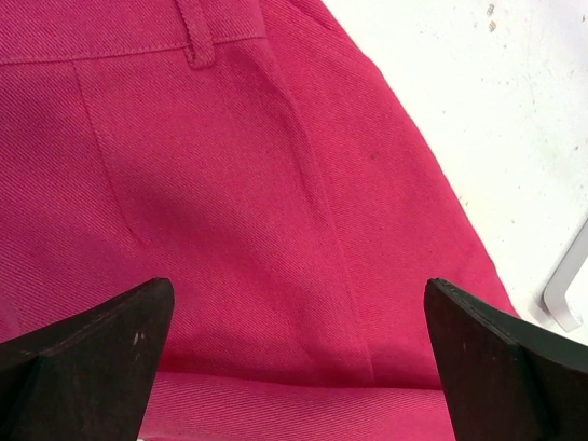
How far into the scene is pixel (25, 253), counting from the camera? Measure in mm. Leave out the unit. 201
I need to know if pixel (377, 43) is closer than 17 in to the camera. yes
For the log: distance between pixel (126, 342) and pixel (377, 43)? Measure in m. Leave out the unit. 0.232
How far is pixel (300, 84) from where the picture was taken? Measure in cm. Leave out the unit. 24.9
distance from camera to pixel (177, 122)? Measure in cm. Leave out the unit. 22.2
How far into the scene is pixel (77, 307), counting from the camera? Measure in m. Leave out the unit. 0.212
